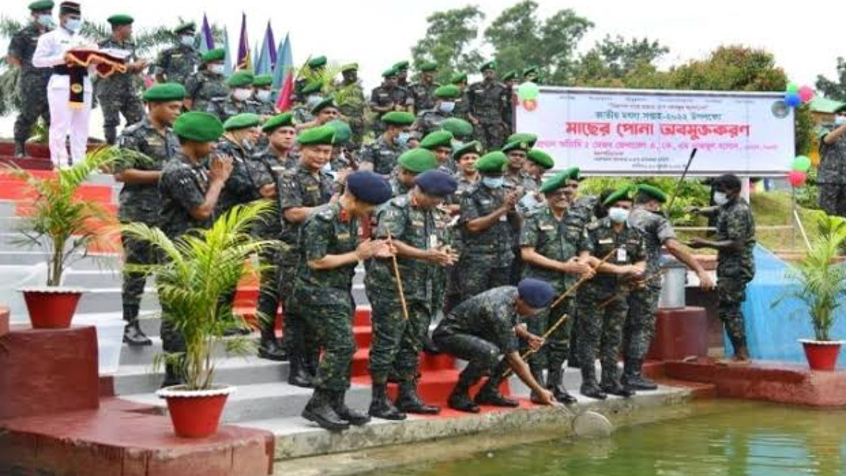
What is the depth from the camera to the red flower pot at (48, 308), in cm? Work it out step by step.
Edge pixels: (21, 292), (82, 292)
Real size parallel to the image plane ≈ 33.8 cm
Apparent size = 82 − 21 = 61 px
Focal length ≈ 1120 px
Depth = focal length × real size ÷ apparent size = 1120 × 33.8 ÷ 61 = 620.6 cm
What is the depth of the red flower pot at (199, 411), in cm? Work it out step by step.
Edge pixels: (157, 392), (232, 392)
Real size parallel to the image plane ≈ 36.9 cm
Apparent size = 232 − 157 = 75 px
Depth = focal length × real size ÷ apparent size = 1120 × 36.9 ÷ 75 = 551.0 cm
